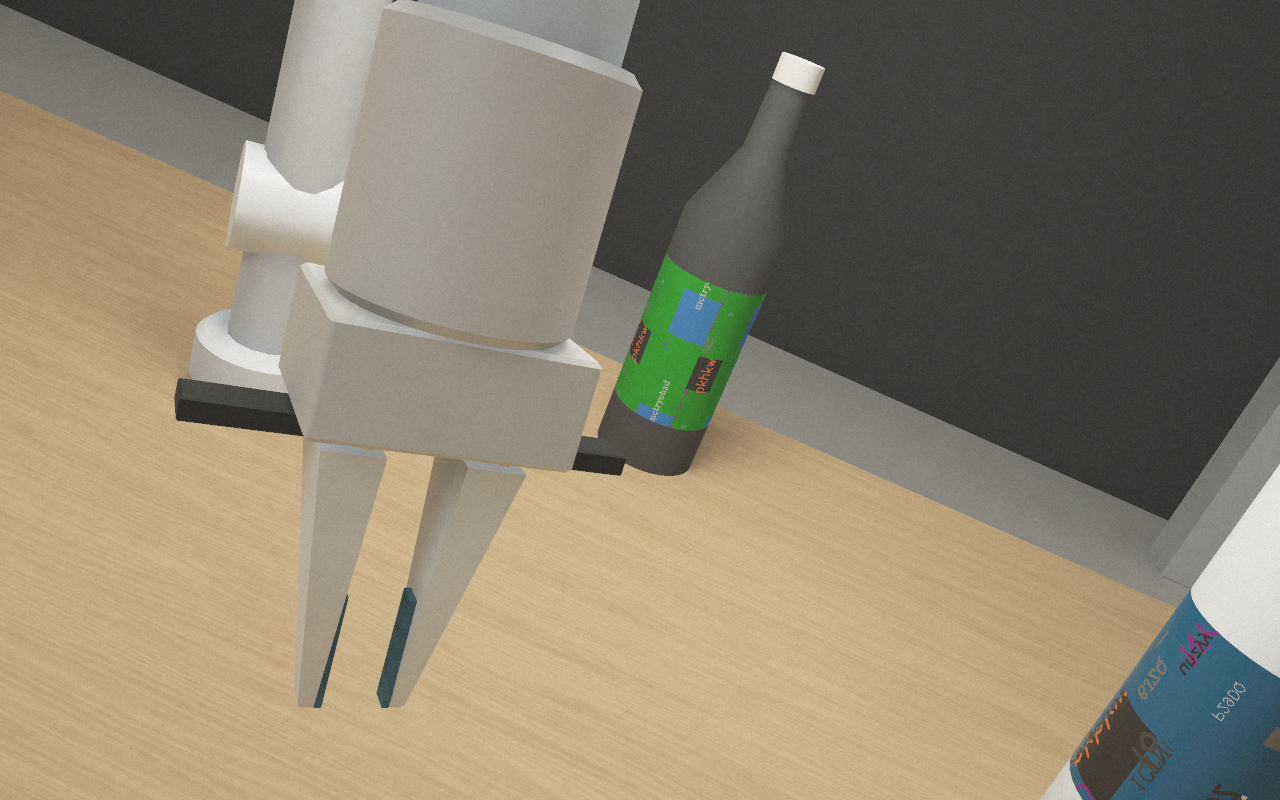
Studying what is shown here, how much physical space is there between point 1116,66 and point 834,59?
774 millimetres

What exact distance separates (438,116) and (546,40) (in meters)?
0.028

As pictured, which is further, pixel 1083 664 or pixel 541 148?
pixel 1083 664

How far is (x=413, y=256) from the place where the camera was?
0.730 ft

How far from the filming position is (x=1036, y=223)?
3011 mm

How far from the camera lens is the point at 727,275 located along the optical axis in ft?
2.237

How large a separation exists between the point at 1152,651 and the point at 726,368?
327 mm

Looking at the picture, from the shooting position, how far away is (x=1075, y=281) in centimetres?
303.6

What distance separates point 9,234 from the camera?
0.722 metres

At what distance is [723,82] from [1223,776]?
288.0cm

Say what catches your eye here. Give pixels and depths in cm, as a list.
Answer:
- bottle (710,288): 68.6 cm

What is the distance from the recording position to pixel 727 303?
691 millimetres

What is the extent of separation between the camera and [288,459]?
0.601m

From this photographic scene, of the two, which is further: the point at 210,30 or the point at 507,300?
the point at 210,30

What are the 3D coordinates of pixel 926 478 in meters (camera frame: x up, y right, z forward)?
(-0.215, 0.786, 2.795)

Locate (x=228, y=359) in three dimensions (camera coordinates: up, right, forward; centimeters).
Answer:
(2.4, -24.8, 61.3)

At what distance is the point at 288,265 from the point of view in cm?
60.5

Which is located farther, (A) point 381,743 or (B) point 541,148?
(A) point 381,743
